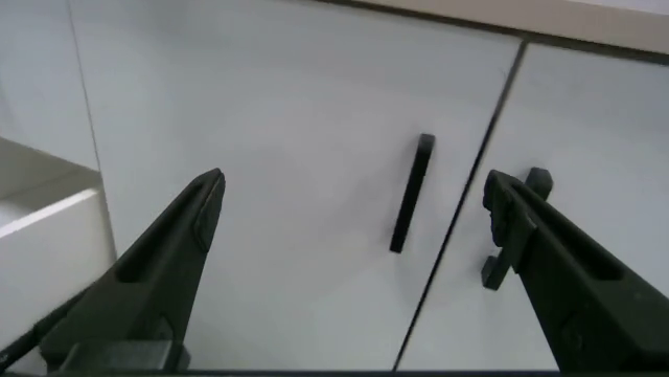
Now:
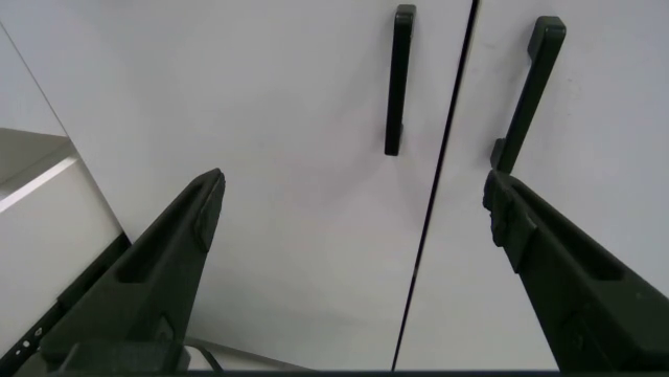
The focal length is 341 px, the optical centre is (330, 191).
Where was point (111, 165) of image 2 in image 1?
[130, 206]
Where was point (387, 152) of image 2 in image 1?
[391, 249]
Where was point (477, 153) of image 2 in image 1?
[470, 264]
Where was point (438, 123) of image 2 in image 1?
[440, 232]
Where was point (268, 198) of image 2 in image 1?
[271, 266]
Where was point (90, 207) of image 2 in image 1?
[95, 240]
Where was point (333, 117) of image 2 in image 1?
[349, 209]
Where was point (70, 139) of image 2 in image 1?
[101, 176]
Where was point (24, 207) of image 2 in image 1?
[38, 231]
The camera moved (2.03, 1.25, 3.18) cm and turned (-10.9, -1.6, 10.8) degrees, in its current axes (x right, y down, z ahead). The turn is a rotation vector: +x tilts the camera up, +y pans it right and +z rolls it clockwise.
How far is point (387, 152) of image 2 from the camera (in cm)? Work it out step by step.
In image 1: (391, 249)
Lens distortion: small
Without the rotation = (391, 249) rotated by (10.9, 1.6, -10.8) degrees = (404, 171)
Parallax in y = 171 - 152 = 19 px
Pixels from centre = 171 - 191 = -20 px
Depth = (focal length * move down - pixels from centre * move ahead) / parallax = (341 * 1.25 - (-20) * 3.18) / 19 = (426.25 - (-63.6)) / 19 = 489.85 / 19 = 25.8 cm
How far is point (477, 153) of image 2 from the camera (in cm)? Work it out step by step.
In image 1: (470, 264)
Lens distortion: small
Without the rotation = (470, 264) rotated by (10.9, 1.6, -10.8) degrees = (484, 171)
Parallax in y = 171 - 153 = 18 px
Pixels from centre = 171 - 191 = -20 px
Depth = (focal length * move down - pixels from centre * move ahead) / parallax = (341 * 1.25 - (-20) * 3.18) / 18 = (426.25 - (-63.6)) / 18 = 489.85 / 18 = 27.2 cm
